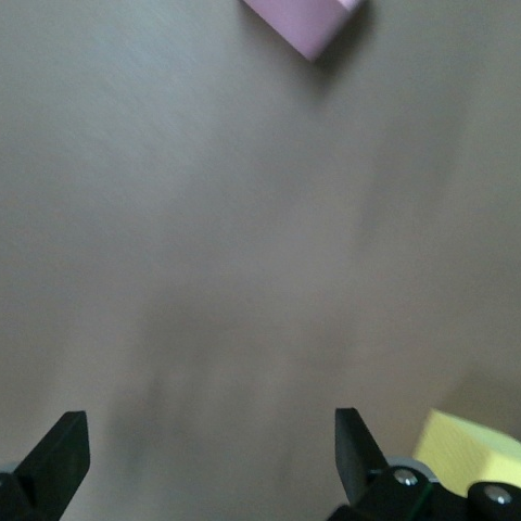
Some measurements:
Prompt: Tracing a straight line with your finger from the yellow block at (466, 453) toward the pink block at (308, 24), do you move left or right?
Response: left

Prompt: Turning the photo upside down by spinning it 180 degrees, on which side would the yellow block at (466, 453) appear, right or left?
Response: left

